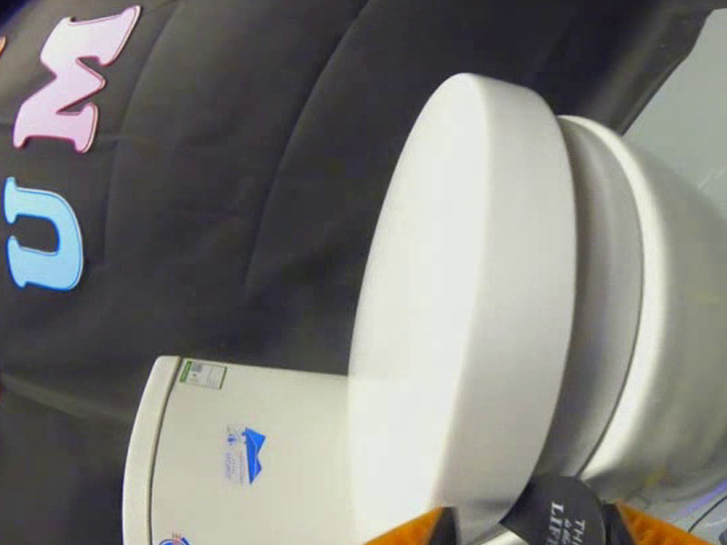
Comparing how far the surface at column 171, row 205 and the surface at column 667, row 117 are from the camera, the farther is the surface at column 171, row 205.
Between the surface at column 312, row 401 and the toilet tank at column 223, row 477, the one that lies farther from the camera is the surface at column 312, row 401.
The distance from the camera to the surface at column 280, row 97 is 73 cm.
